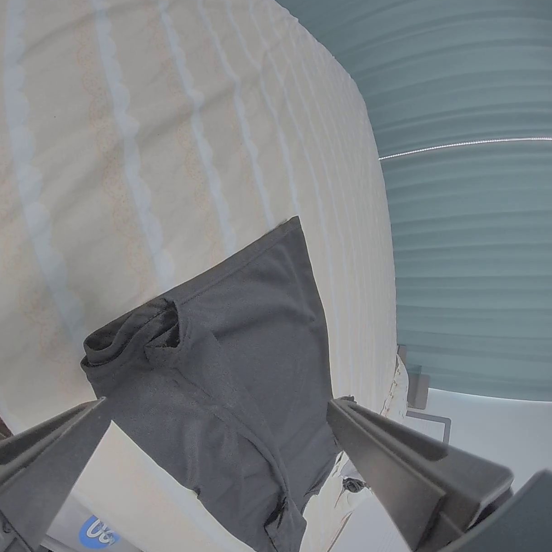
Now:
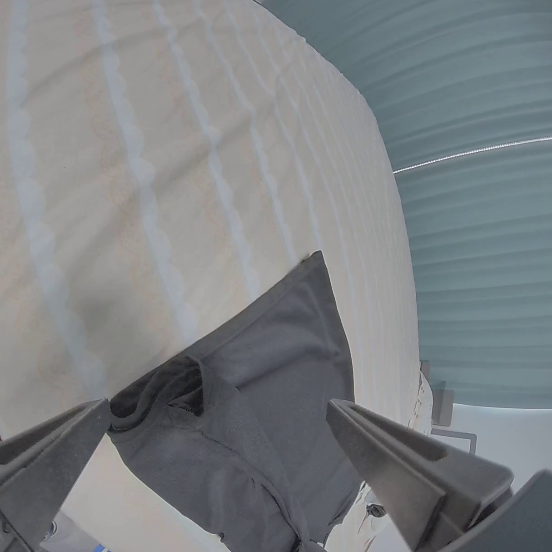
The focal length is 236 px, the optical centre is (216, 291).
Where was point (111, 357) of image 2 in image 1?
[90, 295]
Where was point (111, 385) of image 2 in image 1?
[89, 322]
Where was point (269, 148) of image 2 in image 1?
[252, 116]
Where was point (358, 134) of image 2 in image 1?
[344, 116]
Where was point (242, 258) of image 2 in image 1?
[220, 214]
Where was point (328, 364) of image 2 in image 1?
[303, 329]
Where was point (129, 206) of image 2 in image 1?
[113, 155]
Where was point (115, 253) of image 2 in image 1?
[98, 197]
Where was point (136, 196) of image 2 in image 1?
[120, 147]
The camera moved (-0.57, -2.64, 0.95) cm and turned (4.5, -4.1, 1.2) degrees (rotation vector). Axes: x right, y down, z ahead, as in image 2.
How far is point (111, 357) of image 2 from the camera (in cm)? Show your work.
In image 1: (90, 295)
Lens distortion: too large to triangulate
Estimated depth ≈ 14.1 cm
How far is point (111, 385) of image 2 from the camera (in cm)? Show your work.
In image 1: (89, 322)
Lens distortion: too large to triangulate
Estimated depth ≈ 13.9 cm
